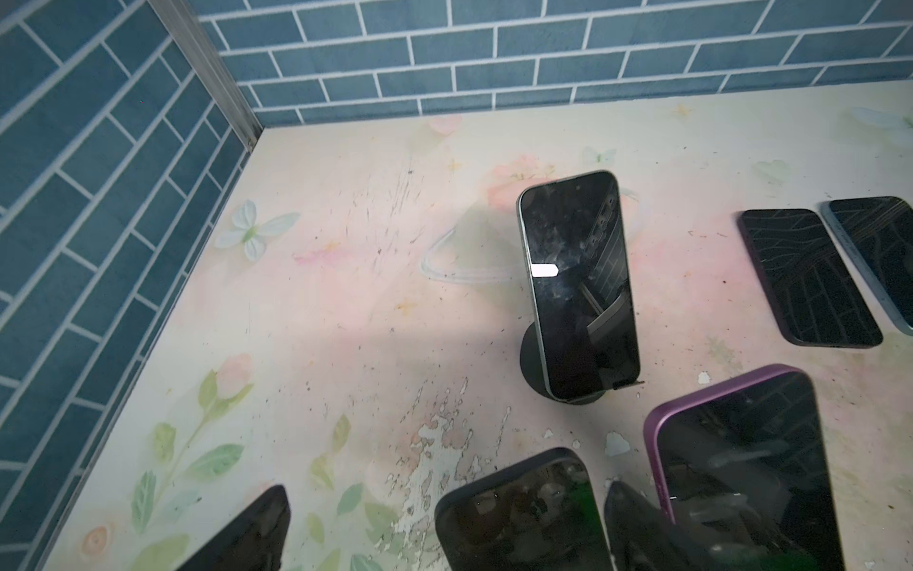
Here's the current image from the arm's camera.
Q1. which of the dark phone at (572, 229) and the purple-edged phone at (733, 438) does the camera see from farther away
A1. The dark phone.

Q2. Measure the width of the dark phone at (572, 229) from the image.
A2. 2.8 inches.

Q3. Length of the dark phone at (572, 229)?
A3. 5.8 inches.

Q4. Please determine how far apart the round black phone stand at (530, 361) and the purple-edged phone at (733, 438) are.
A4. 7.0 inches.

